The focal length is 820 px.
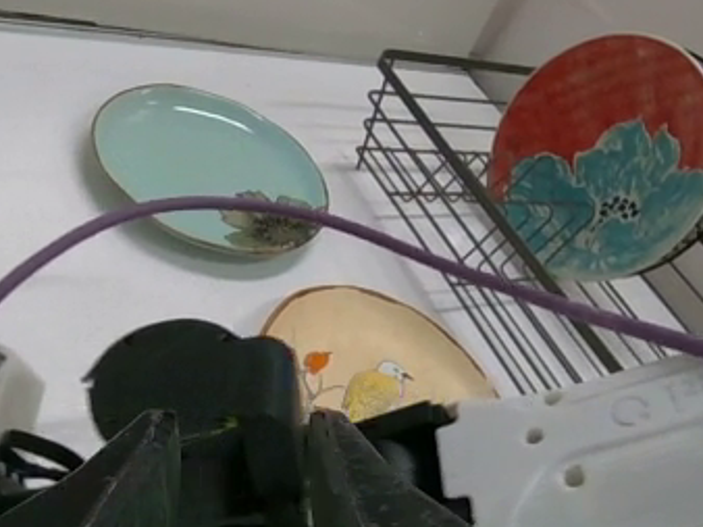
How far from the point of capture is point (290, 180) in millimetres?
698

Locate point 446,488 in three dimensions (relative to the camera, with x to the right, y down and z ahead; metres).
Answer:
(0.035, 0.083, 0.298)

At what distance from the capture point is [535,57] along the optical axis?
3.467 ft

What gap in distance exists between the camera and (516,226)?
77.0cm

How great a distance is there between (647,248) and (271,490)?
52.2 cm

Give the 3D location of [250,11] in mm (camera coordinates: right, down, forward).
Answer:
(-107, -261, 865)

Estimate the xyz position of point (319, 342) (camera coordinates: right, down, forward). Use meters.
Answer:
(-0.024, 0.057, 0.578)

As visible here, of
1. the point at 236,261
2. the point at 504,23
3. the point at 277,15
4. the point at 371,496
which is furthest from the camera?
the point at 504,23

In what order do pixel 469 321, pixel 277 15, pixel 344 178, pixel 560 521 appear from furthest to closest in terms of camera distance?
pixel 277 15 > pixel 344 178 > pixel 469 321 > pixel 560 521

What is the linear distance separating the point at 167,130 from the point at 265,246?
14.0 centimetres

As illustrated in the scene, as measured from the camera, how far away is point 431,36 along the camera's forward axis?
1036mm

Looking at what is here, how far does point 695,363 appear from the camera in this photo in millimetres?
291

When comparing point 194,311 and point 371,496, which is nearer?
point 371,496

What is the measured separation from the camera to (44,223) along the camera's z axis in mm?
545

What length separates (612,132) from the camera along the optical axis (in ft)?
2.412

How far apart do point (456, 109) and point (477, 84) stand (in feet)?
0.544

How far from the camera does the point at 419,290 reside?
2.278 feet

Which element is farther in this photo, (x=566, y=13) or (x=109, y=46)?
(x=566, y=13)

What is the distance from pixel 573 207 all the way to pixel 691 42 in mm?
283

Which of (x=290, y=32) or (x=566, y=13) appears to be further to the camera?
(x=566, y=13)

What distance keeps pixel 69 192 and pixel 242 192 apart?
142mm

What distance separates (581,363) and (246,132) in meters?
0.356

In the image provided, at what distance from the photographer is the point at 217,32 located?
86.2cm
